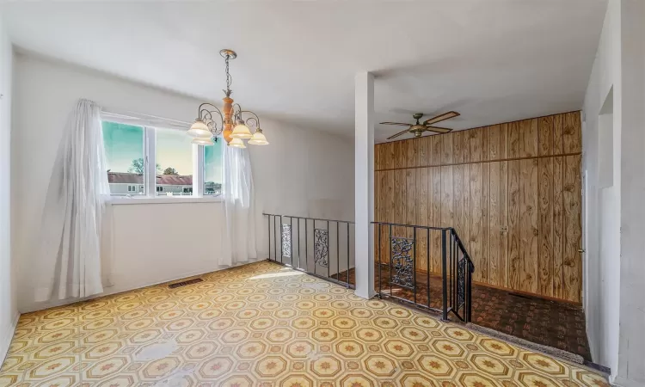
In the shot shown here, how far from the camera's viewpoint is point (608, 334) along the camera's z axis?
1938mm

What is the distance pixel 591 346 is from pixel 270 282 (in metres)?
4.04

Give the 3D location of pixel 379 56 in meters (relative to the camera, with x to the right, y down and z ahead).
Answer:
(0.57, -1.36, 2.46)

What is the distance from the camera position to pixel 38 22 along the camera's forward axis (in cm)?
201

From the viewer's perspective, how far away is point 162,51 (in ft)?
7.79

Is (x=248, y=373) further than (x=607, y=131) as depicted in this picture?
No

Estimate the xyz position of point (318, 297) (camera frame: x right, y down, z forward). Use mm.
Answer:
(-44, 1181, 2836)

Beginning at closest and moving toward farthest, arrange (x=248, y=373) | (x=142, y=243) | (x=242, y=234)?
(x=248, y=373) < (x=142, y=243) < (x=242, y=234)

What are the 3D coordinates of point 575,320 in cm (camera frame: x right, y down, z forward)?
(380, 190, 374)

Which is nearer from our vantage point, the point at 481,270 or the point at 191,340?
the point at 191,340

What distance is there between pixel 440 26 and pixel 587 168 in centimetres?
293

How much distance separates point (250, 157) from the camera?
13.9ft

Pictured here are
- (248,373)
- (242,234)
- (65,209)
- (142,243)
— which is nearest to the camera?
(248,373)

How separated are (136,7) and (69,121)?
1703 mm

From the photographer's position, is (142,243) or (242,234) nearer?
(142,243)

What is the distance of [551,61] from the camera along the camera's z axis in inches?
99.0

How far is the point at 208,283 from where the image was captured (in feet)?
10.8

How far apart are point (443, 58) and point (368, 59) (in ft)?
2.44

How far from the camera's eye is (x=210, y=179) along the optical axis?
386cm

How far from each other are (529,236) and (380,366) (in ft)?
14.3

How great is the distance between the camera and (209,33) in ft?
6.95

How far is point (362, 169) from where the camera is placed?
9.12ft

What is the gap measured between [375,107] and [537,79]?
1.98 metres
